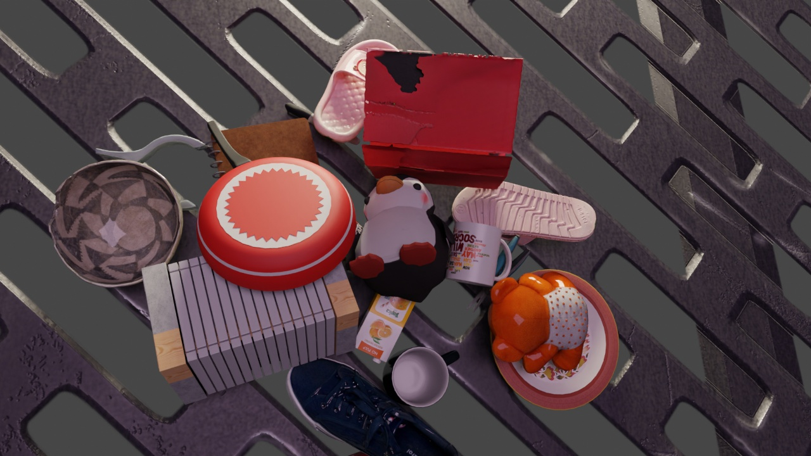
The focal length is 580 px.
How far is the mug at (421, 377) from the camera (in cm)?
87.4
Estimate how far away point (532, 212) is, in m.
0.958
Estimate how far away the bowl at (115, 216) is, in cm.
83.7
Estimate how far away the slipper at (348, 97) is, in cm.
98.1
